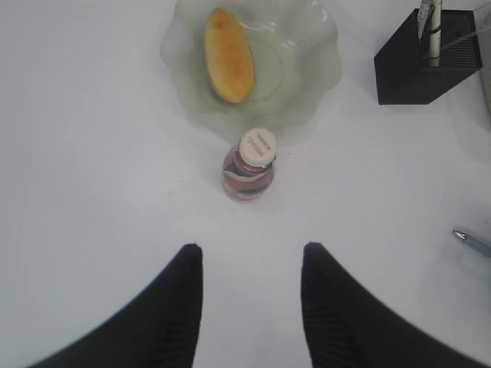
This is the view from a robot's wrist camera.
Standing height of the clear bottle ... 166 mm
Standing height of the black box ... 100 mm
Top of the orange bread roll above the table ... 64 mm
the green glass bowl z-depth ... 513 mm
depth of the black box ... 450 mm
